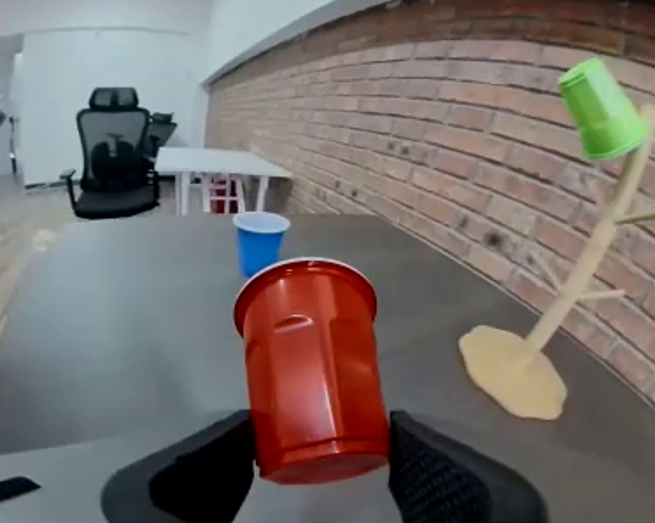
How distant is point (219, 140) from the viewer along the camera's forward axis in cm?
262.1

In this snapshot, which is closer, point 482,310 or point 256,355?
point 256,355

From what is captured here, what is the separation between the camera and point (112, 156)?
1.580 metres

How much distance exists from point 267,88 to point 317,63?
2.007 ft

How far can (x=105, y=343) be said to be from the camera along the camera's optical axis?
0.210 meters

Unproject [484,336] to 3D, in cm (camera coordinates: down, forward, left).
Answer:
(10.5, 34.0, -22.6)

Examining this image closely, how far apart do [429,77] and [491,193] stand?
372 millimetres

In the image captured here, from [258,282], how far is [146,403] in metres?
0.176

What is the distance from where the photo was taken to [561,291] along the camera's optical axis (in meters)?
0.242

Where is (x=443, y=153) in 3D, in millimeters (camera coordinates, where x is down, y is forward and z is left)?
(-282, 634, -297)

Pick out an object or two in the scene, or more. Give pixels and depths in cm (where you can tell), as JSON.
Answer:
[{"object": "red cup", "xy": [312, 359], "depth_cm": 8.5}, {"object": "mug tree", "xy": [596, 261]}]

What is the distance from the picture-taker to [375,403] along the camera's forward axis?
8.4cm

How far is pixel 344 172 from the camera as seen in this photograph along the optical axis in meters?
0.972

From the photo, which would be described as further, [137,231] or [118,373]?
[137,231]

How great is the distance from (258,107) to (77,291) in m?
1.778

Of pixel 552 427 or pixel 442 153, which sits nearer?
pixel 552 427

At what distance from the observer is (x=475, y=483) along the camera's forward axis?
45 millimetres

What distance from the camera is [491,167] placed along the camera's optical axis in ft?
1.761
